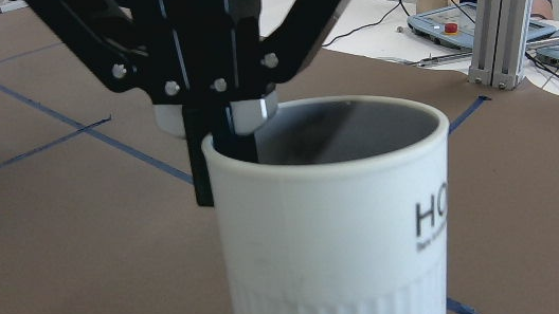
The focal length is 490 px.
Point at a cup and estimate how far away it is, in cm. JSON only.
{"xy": [332, 225], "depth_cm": 15.7}
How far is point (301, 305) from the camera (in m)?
0.167
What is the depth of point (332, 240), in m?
0.158
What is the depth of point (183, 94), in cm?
18.3
